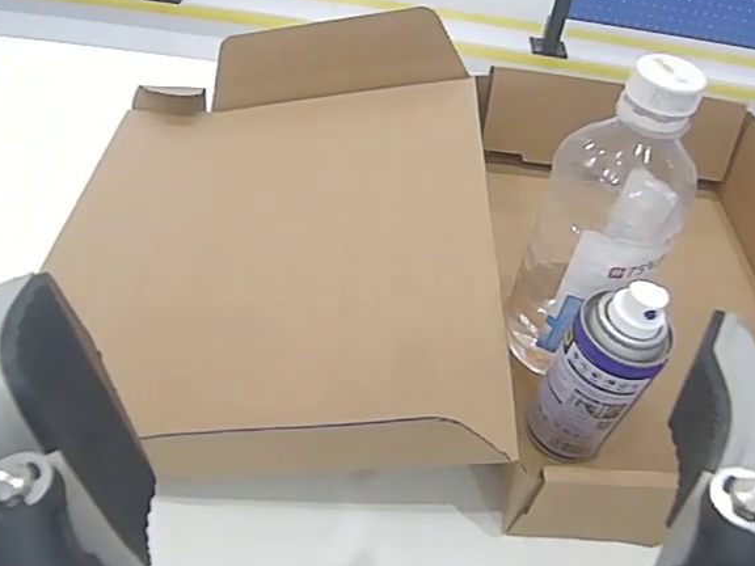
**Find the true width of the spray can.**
41 mm.

